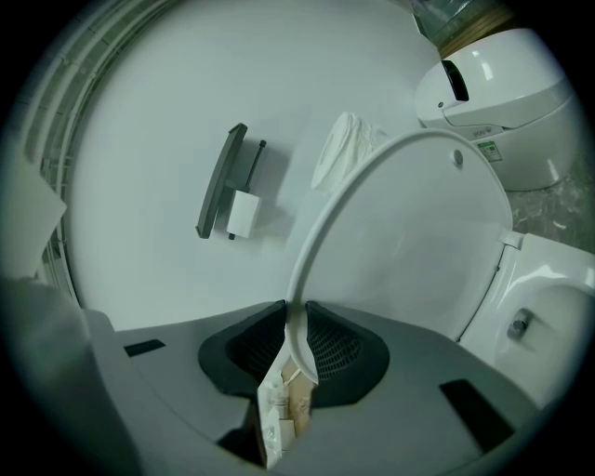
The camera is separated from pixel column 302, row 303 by 11.2 centimeters.
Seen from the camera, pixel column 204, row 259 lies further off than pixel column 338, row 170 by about 26.1 centimeters.
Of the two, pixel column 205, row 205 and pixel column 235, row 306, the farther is pixel column 235, row 306.
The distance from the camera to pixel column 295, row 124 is 34.5 centimeters.
